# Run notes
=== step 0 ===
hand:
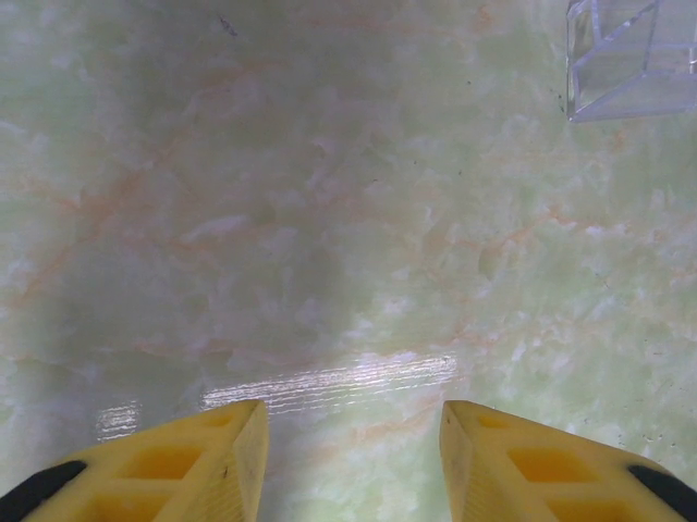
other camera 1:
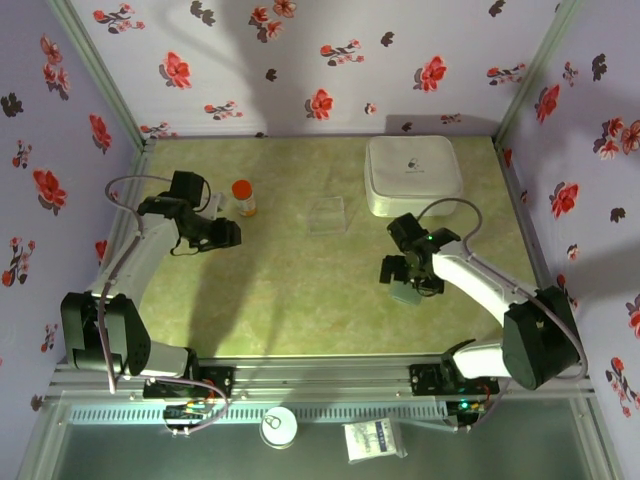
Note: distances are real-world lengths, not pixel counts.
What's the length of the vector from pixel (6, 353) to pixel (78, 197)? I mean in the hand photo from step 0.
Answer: 7.3 centimeters.
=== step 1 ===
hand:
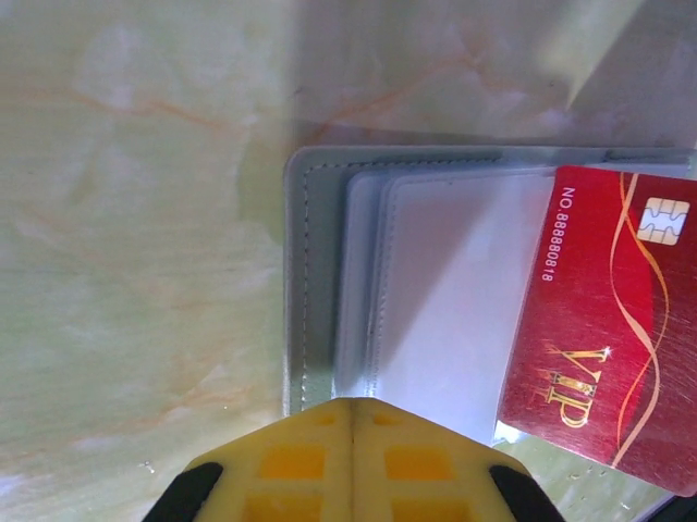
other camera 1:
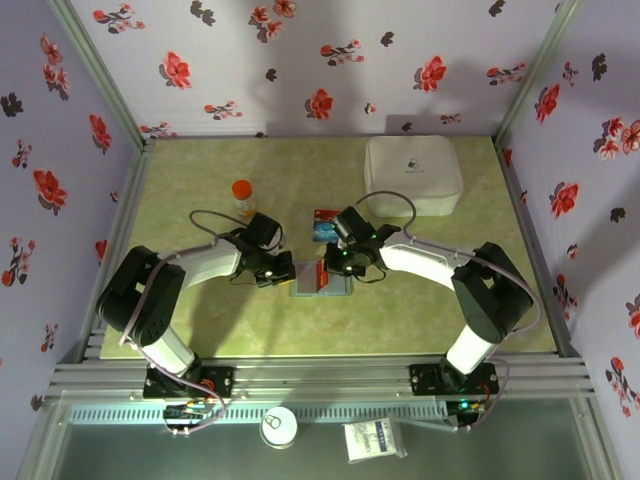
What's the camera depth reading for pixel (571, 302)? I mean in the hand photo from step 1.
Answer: 11.5 centimeters.
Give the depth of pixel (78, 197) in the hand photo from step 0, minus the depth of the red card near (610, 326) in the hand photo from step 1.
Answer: 6.7 centimeters.
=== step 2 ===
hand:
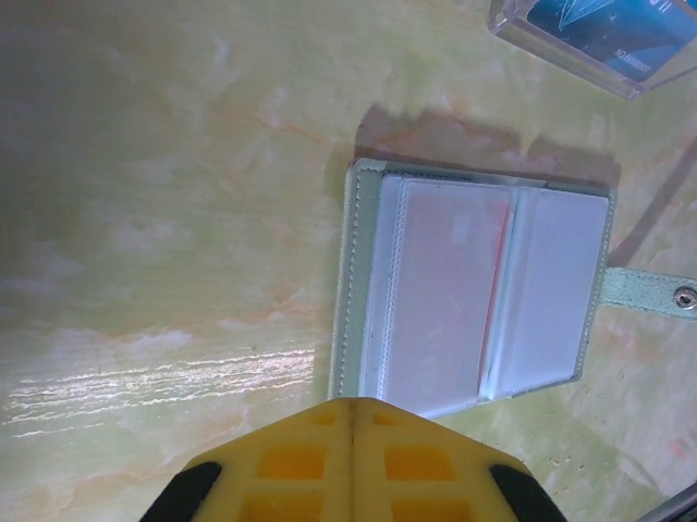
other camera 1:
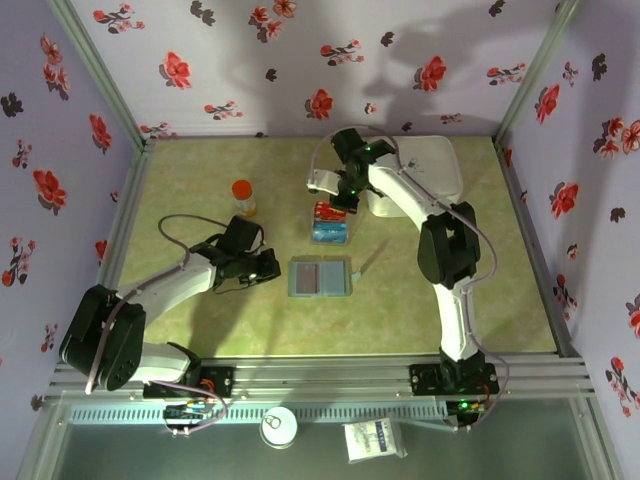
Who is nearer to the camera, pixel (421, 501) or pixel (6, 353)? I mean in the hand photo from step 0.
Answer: Pixel (6, 353).
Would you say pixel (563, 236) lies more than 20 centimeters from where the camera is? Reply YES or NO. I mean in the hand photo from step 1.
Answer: NO.
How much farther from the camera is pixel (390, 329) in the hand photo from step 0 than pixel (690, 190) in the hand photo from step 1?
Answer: 14.3 centimeters.
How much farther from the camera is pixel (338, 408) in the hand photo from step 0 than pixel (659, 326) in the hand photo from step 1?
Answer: 13.2 centimeters.
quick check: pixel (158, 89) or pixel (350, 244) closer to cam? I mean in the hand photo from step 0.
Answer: Pixel (158, 89).
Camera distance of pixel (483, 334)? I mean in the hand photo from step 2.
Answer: 18.1 centimeters.
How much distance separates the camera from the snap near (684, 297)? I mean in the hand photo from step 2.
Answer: 21.7 centimeters.
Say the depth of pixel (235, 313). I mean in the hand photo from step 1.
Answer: 8.7 centimeters.
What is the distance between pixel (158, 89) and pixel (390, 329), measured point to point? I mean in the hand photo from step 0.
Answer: 16.3 centimeters.
